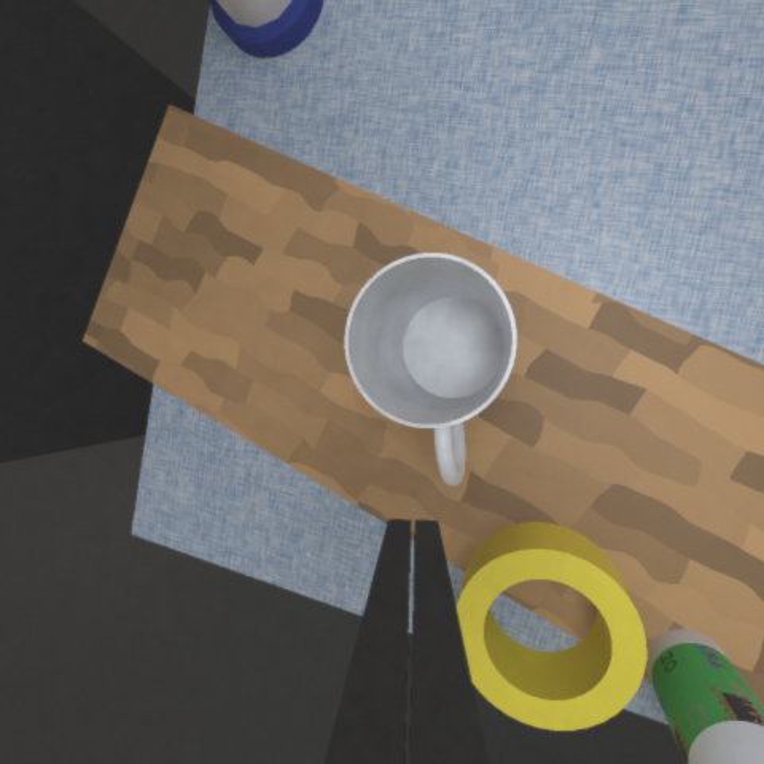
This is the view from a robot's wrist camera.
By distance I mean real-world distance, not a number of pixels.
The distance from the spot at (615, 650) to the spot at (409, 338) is 238 mm.
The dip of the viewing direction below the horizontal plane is 73°.
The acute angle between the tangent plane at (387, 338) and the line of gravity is 6°.
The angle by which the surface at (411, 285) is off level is 86°.
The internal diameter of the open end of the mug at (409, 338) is 88 mm.
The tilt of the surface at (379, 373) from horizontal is 86°.
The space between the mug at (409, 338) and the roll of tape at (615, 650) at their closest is 53 mm.
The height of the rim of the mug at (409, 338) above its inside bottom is 95 mm.
